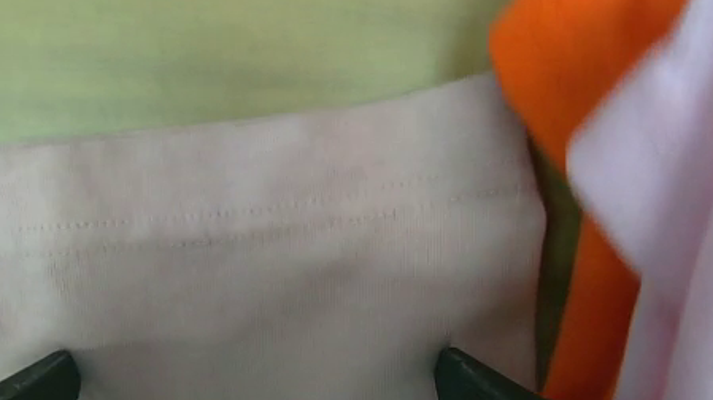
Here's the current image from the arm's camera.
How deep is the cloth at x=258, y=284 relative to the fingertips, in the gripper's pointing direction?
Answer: roughly 0.5 in
